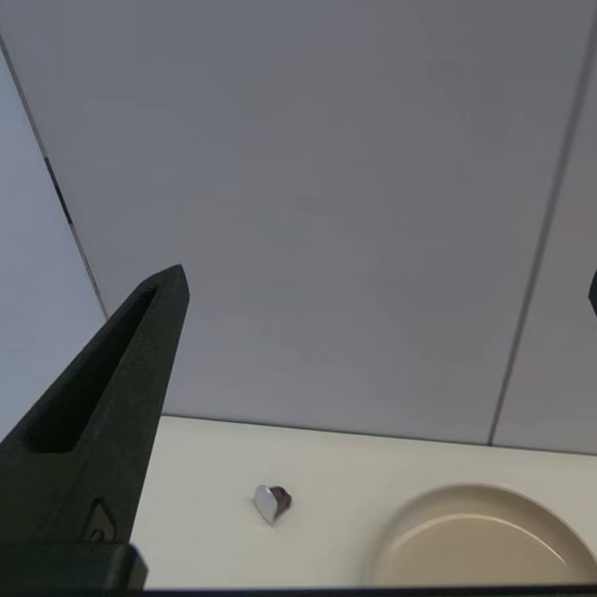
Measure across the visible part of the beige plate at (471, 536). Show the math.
Real size: about 18.0 cm
Edge pixels: (382, 535), (576, 535)
Size in pixels = 576 - 382 = 194 px
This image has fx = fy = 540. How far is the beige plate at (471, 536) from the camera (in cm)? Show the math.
Depth = focal length * real size / size in pixels = 540 * 18.0 / 194 = 50.1 cm
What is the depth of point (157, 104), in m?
0.43
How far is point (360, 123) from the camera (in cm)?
42.3
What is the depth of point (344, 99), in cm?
41.4
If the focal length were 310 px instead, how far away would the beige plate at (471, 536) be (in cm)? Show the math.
Depth = focal length * real size / size in pixels = 310 * 18.0 / 194 = 28.8 cm
